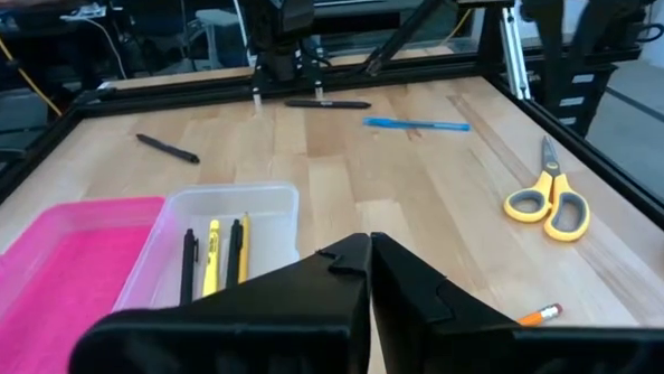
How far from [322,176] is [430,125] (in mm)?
186

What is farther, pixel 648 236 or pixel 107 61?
pixel 107 61

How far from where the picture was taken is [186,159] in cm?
48.7

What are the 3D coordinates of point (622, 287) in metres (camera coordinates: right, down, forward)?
(0.239, 0.082, 0.296)

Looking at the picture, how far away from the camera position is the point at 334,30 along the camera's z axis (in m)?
0.847

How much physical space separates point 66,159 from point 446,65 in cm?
63.1

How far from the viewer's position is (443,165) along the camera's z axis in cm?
44.4

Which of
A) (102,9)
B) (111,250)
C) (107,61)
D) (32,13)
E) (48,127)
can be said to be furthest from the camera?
(107,61)

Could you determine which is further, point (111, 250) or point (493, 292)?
point (111, 250)

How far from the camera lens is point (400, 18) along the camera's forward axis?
0.845m

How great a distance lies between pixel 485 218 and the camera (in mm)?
368

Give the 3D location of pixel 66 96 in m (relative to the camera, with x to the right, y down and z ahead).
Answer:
(-1.290, -0.437, 1.732)

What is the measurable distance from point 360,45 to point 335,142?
18.66 inches

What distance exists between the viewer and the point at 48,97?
1.644 metres

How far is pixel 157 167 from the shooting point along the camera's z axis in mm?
482

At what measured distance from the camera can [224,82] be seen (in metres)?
0.653

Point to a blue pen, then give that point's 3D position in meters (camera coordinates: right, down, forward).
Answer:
(416, 124), at (0.121, -0.089, 0.522)

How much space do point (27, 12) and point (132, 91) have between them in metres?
1.221
